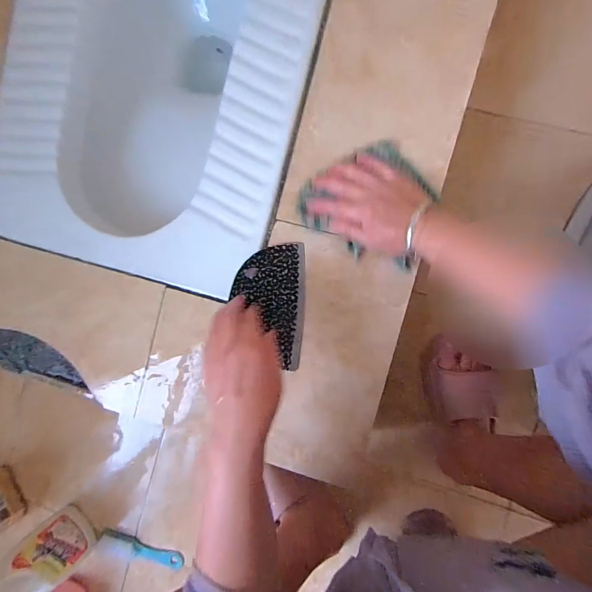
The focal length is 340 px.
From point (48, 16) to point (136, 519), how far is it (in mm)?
822

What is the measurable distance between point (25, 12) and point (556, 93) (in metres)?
0.753

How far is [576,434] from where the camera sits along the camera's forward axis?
224 mm

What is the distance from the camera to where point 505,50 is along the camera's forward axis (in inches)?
20.61

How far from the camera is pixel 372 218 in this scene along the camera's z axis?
1.209 feet

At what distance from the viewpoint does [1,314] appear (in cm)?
48.1

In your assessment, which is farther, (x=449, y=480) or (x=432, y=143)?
(x=449, y=480)

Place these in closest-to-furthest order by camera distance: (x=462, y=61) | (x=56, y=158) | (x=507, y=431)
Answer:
(x=462, y=61)
(x=56, y=158)
(x=507, y=431)

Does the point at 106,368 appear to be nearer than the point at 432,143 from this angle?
No

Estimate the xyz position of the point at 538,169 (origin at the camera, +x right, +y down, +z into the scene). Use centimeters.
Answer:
(38.3, -20.0, 54.2)

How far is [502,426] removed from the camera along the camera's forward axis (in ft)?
1.660

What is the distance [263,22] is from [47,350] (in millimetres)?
518

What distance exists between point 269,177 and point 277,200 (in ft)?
0.096

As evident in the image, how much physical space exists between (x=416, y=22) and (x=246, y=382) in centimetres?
44.1

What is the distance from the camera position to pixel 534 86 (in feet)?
1.719

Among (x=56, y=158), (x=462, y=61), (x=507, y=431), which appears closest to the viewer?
(x=462, y=61)

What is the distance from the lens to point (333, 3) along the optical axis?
0.401 m

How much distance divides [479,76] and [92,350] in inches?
28.43

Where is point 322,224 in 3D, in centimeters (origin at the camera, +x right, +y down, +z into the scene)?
(3.2, -8.3, 40.2)

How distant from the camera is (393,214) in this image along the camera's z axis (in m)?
0.362

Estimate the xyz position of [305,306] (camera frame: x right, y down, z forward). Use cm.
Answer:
(1.2, 1.3, 42.4)

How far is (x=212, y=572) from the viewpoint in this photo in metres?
0.281
